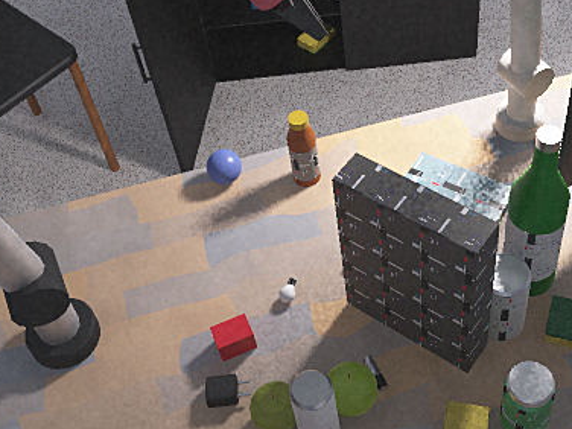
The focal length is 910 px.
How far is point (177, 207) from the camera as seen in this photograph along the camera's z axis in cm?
145.2

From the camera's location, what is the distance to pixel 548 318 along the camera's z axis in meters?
1.225

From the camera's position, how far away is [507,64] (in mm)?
1365

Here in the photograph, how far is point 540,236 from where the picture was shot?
1161 millimetres

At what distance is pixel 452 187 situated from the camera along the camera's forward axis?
4.554ft

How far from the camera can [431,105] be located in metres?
2.685

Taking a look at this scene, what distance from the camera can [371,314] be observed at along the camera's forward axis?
128.0cm

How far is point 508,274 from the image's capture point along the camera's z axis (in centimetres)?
116.1

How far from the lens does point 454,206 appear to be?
1.038 metres

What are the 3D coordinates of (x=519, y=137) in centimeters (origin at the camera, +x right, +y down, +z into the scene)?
(37.5, -12.3, 143.6)
